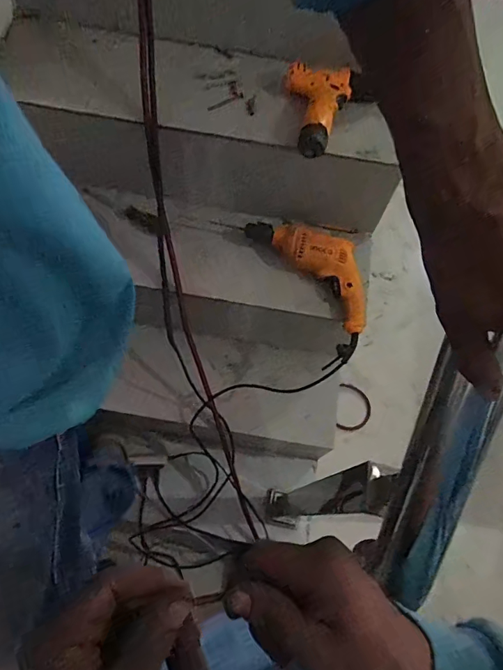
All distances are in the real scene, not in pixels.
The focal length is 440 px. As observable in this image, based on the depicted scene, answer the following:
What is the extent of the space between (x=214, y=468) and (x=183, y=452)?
0.09 m

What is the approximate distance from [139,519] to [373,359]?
0.96 m

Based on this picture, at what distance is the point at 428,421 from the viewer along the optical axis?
0.32m

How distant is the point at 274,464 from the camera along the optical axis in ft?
3.93

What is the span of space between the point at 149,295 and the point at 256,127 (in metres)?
0.41

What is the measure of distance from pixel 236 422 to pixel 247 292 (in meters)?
0.31

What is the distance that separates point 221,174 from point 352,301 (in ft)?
1.28

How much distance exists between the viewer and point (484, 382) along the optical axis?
27.4cm

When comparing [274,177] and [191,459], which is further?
[191,459]

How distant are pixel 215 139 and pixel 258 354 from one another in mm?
504

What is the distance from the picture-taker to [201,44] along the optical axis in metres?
0.85

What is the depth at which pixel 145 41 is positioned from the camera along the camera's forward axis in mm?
778

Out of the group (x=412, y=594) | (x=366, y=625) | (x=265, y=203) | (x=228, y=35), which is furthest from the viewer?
(x=265, y=203)

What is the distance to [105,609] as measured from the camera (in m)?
0.25

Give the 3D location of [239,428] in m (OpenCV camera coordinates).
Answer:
(-0.029, 0.222, 1.048)

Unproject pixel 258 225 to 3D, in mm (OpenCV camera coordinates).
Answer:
(14, -236, 953)

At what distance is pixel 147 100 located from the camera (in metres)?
0.82

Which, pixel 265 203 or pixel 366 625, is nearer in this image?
pixel 366 625

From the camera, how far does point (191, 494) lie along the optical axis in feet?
3.83

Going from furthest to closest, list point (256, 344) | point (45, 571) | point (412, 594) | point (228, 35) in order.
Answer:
point (256, 344), point (228, 35), point (45, 571), point (412, 594)

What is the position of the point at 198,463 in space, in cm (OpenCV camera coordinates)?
(-14.0, 34.3, 118.3)

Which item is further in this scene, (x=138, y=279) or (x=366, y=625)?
(x=138, y=279)

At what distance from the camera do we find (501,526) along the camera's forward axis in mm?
1705
